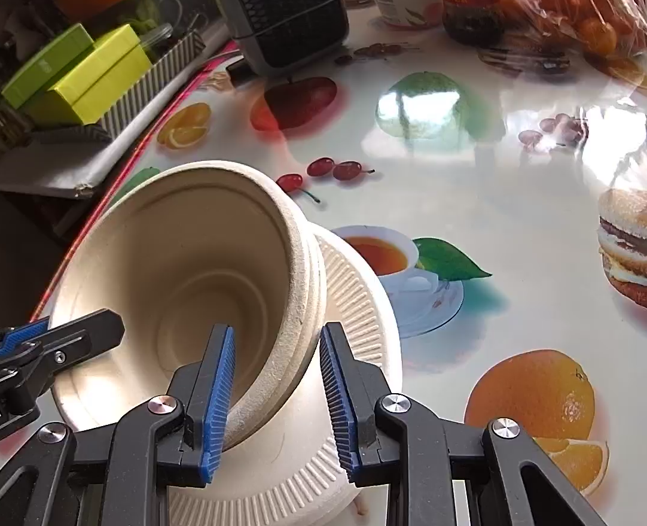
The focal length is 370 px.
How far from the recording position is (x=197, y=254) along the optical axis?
0.578 ft

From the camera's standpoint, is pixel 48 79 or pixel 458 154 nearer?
pixel 458 154

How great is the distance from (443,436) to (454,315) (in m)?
0.11

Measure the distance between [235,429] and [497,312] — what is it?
13.2 cm

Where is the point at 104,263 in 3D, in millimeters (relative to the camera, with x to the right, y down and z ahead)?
(-110, 1, 162)

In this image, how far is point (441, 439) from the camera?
70 mm

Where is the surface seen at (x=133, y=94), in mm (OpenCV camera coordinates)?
(-245, -221, 399)

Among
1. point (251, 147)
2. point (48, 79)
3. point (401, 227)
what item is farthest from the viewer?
point (48, 79)

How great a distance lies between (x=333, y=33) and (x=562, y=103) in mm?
225

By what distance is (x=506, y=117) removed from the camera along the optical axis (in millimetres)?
229

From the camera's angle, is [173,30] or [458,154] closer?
[458,154]

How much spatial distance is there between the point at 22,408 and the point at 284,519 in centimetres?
10.4

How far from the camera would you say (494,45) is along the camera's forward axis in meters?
0.28

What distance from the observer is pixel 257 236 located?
0.16 m

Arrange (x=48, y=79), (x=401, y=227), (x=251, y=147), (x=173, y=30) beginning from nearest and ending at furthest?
(x=401, y=227), (x=251, y=147), (x=48, y=79), (x=173, y=30)

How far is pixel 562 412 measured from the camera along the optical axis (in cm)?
13.2

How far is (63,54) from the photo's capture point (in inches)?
13.33

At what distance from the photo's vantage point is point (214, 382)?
9.0cm

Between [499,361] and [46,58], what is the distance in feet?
1.86

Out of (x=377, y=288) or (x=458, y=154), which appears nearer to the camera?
(x=377, y=288)

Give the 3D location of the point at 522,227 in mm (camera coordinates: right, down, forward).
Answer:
(112, -18, 185)

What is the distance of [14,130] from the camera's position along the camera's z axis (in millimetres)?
572

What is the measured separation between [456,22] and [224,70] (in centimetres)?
27.1
